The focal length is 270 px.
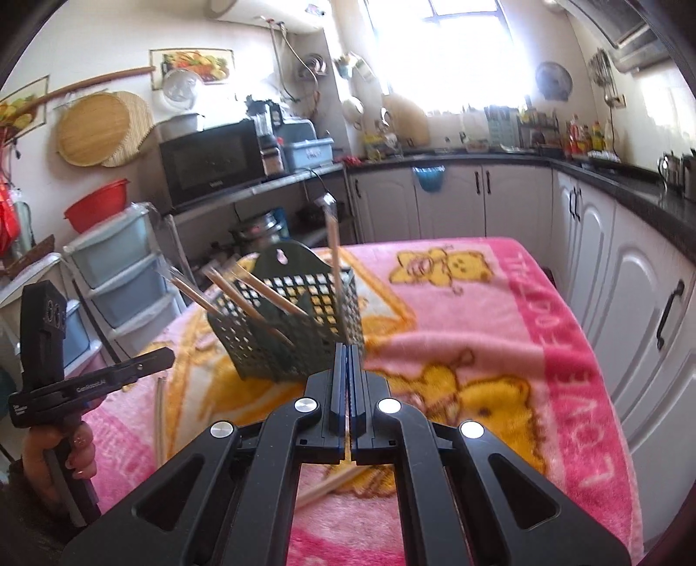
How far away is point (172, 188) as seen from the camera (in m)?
0.75

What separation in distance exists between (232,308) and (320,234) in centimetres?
115.9

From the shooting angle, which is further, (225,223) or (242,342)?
(225,223)

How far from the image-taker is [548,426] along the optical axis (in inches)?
7.09

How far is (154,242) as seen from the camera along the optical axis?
0.77 m

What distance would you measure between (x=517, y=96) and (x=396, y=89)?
3.199 feet

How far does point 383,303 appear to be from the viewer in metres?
0.45

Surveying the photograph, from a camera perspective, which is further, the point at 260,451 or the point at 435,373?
the point at 435,373

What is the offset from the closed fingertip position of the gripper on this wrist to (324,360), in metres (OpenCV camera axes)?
(-0.024, 0.046, 0.160)

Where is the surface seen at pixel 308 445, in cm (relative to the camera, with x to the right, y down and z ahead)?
(-1.1, 4.6, 6.7)

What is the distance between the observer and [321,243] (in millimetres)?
1640

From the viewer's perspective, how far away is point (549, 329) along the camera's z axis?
28.9 cm

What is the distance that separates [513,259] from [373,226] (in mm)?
1304

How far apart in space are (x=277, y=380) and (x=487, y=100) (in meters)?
2.13

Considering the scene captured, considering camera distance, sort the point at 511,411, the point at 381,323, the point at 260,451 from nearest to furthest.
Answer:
the point at 260,451 < the point at 511,411 < the point at 381,323

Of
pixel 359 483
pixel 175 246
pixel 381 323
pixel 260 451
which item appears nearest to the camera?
pixel 260 451

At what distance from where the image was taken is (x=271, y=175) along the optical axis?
1.15 metres

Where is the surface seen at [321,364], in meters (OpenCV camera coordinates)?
(-0.028, 0.088, 0.294)

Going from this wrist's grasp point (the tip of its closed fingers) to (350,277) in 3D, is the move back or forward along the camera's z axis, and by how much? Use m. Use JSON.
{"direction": "forward", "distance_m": 0.163}

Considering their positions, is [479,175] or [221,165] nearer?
[221,165]

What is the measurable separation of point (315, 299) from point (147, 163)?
1.01 metres

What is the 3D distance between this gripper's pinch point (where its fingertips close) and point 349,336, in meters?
0.15

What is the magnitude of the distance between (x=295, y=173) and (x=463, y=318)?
1.22 m

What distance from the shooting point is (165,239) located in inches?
33.10

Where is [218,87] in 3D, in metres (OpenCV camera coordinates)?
(-0.741, -1.155, 1.098)

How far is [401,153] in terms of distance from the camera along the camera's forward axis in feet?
5.72

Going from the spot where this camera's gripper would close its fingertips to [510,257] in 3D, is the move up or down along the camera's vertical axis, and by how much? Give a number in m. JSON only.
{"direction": "up", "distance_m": 0.099}
